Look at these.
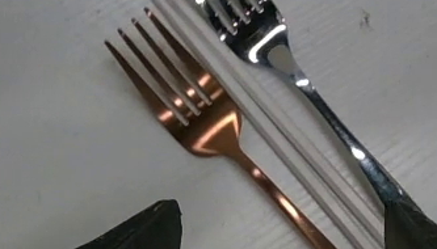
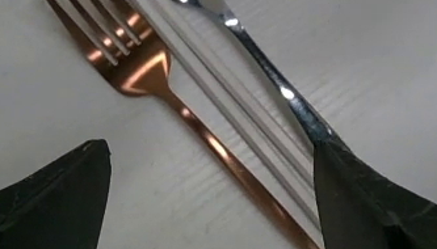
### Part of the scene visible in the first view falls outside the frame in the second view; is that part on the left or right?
Left

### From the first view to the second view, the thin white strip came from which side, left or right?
Right

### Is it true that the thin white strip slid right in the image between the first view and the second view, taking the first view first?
No

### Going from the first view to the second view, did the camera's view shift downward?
Yes

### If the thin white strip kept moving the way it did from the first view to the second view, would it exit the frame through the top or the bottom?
The top

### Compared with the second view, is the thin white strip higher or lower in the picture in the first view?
Lower

